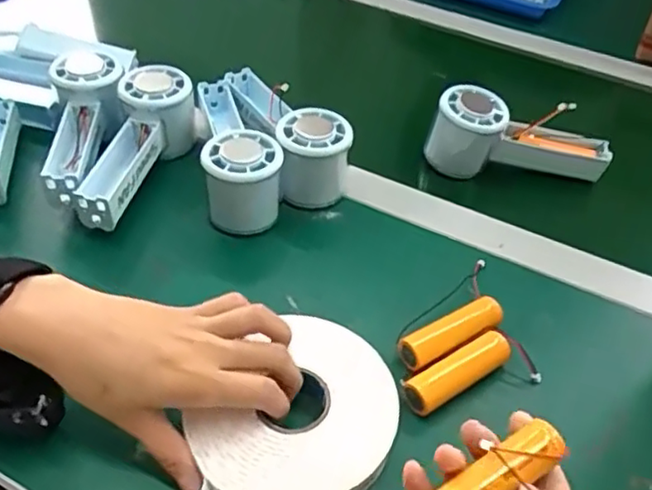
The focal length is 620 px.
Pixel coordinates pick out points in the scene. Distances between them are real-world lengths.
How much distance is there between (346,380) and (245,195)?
0.144 metres

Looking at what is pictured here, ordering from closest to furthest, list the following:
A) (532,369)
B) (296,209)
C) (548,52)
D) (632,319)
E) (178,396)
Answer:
(178,396) < (532,369) < (632,319) < (296,209) < (548,52)

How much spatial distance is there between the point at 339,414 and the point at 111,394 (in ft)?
0.599

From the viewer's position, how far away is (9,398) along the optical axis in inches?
12.63

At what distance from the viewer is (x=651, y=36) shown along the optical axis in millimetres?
702

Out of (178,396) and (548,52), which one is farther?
(548,52)

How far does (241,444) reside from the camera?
1.085ft

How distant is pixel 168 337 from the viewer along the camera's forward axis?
1.052 feet

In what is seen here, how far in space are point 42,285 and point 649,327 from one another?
15.22 inches

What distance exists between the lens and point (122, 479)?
1.082 feet

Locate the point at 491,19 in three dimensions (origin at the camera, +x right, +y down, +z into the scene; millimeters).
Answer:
(204, -278, 767)

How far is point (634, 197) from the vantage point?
0.805 meters

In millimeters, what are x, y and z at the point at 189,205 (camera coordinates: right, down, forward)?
(-107, -31, 488)

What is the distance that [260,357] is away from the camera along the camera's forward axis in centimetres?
33.8

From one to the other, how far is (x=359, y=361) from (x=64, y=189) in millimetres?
246

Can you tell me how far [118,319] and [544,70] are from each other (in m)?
0.585

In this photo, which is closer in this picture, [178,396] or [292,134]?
[178,396]

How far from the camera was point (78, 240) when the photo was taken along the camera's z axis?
462 millimetres

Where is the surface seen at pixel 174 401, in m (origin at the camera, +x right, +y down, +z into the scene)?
(-0.077, 0.079, 0.315)

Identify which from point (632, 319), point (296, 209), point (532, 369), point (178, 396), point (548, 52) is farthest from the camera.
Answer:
point (548, 52)

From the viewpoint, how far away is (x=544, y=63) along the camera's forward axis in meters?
0.713

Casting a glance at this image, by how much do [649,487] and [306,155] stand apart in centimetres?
30.1

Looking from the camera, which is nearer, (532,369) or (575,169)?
(532,369)
